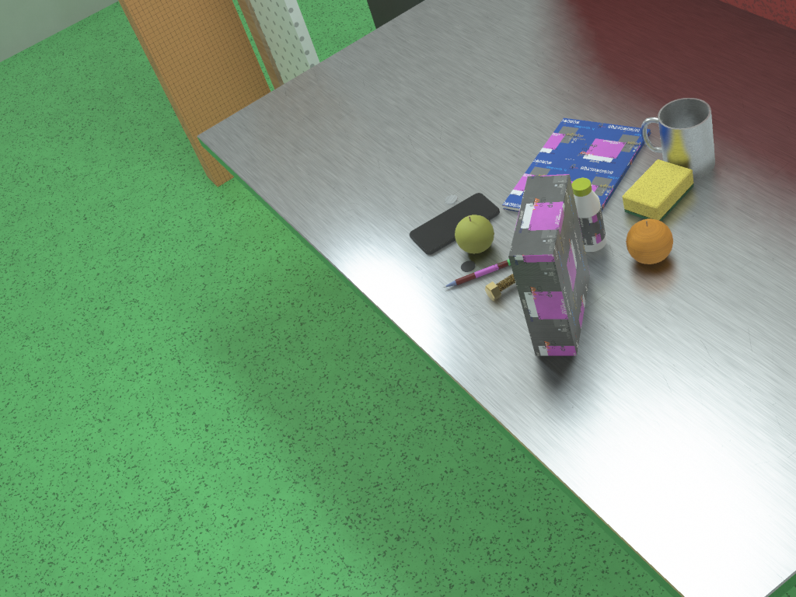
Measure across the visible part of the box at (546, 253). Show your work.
Real span ≈ 27.0 cm
Opposite edges: (531, 176), (567, 355)
Span in pixels = √((567 - 531)² + (355 - 176)²) = 183 px
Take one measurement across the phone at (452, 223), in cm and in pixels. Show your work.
Real span ≈ 15.2 cm
Opposite edges: (417, 244), (490, 202)
Span in pixels = √((490 - 417)² + (244 - 202)²) = 84 px
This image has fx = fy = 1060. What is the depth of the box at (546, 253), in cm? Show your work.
Distance from the camera = focal length · real span / span in pixels = 1060 · 27.0 / 183 = 156.4 cm
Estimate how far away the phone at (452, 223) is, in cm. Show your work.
Distance from the camera = focal length · real span / span in pixels = 1060 · 15.2 / 84 = 191.8 cm
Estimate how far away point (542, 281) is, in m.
1.48
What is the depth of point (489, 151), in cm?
197.8
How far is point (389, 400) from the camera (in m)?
2.57
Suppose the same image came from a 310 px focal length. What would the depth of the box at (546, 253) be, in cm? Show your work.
Distance from the camera = focal length · real span / span in pixels = 310 · 27.0 / 183 = 45.7 cm
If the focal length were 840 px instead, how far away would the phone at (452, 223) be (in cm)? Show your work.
Distance from the camera = focal length · real span / span in pixels = 840 · 15.2 / 84 = 152.0 cm
